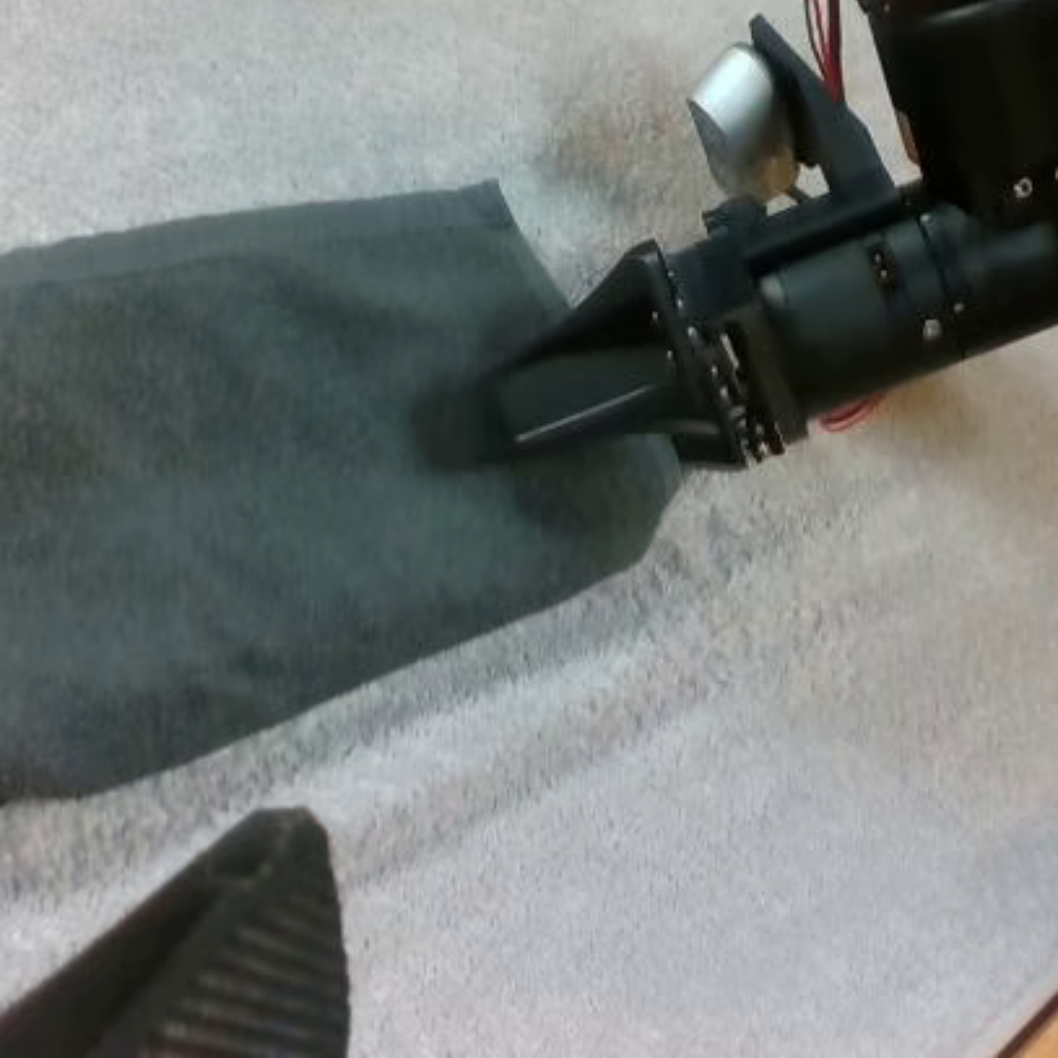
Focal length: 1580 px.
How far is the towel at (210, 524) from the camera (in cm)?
44.0
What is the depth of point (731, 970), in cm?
47.6
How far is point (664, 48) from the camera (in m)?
0.605
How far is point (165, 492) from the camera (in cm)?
42.7
